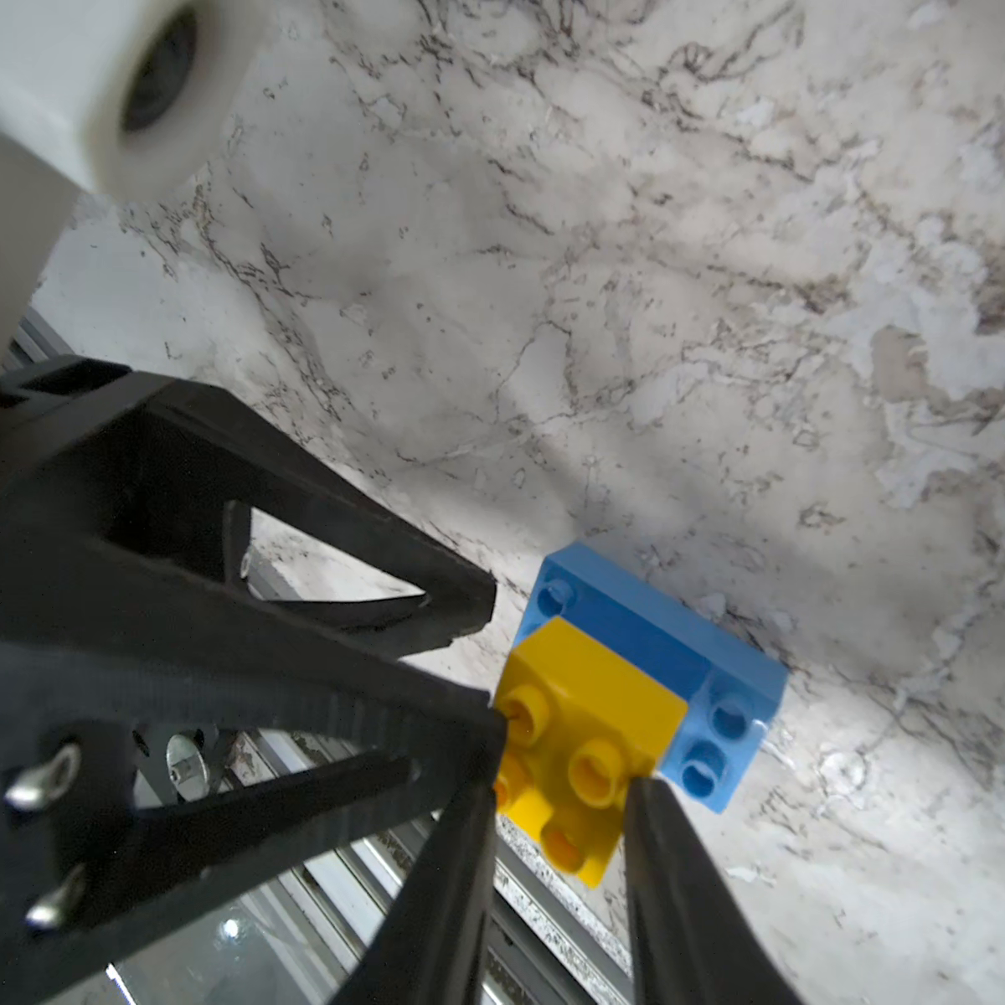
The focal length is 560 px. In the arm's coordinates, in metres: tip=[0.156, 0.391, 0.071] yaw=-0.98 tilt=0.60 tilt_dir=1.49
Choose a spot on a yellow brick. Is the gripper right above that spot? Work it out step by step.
Yellow brick: at (594, 720)
Spot straight below the gripper: (563, 801)
Error right in the picture ≈ 0.005 m
Error up in the picture ≈ 0.015 m
Picture right, in the arm's axes = (cos(yaw), sin(yaw)) = (cos(-0.98), sin(-0.98)) = (0.557, -0.830)
Picture up, in the arm's axes = (-sin(yaw), cos(yaw)) = (0.830, 0.557)
Move = error right × picture right + error up × picture up = 0.005 × (0.557, -0.830) + 0.015 × (0.830, 0.557) = (0.015, 0.004) m
New position = tip + move = (0.156, 0.391) + (0.015, 0.004) = (0.171, 0.395) m
Length of the move = √(0.015² + 0.004²) = 0.016 m
Lined up (within 0.02 m)? 0.016 < 0.02, so yes
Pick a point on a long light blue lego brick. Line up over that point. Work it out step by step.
Long light blue lego brick: at (728, 682)
Spot straight below the gripper: (563, 801)
Error right in the picture ≈ 0.021 m
Error up in the picture ≈ 0.011 m
Picture right, in the arm's axes = (cos(yaw), sin(yaw)) = (cos(-0.98), sin(-0.98)) = (0.557, -0.830)
Picture up, in the arm's axes = (-sin(yaw), cos(yaw)) = (0.830, 0.557)
Move = error right × picture right + error up × picture up = 0.021 × (0.557, -0.830) + 0.011 × (0.830, 0.557) = (0.021, -0.011) m
New position = tip + move = (0.156, 0.391) + (0.021, -0.011) = (0.177, 0.380) m
Length of the move = √(0.021² + (-0.011)²) = 0.024 m
Lined up to begin with (within 0.02 m)? 0.024 ≥ 0.02, so no
